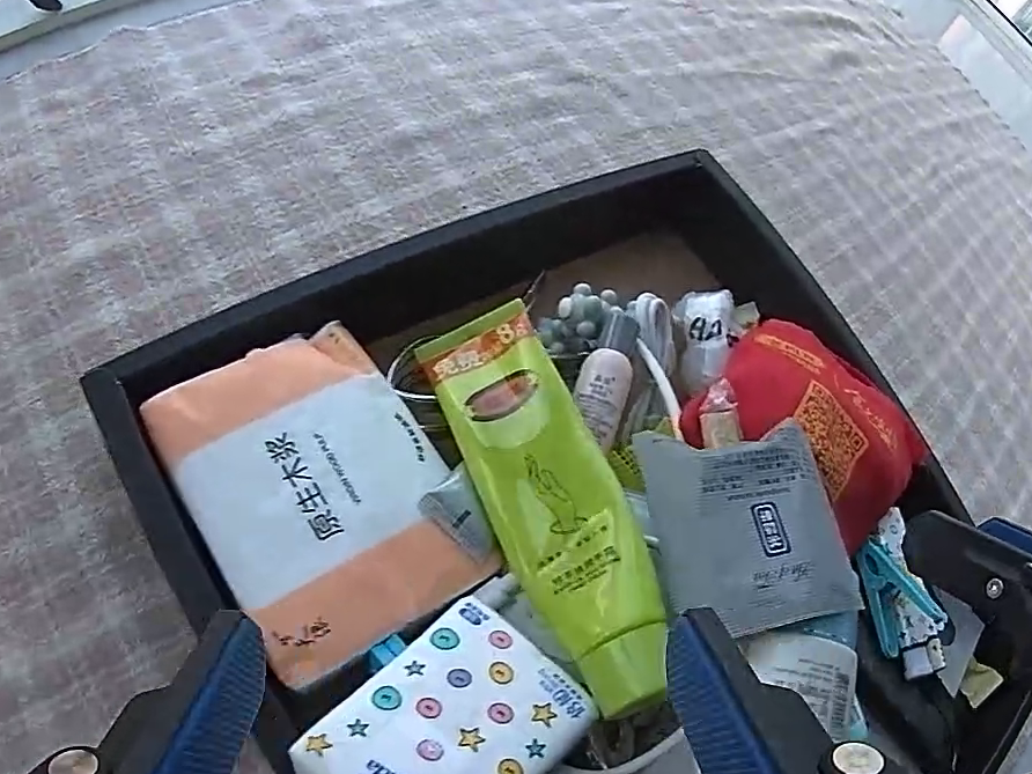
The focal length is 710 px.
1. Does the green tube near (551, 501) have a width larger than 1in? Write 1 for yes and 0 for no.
1
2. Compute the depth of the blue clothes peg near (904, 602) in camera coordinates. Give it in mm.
260mm
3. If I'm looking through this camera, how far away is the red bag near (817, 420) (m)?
0.252m
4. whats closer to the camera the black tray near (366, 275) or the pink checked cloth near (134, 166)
The black tray
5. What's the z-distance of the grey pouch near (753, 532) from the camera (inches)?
8.5in
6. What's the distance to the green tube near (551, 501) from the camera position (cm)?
22.7cm
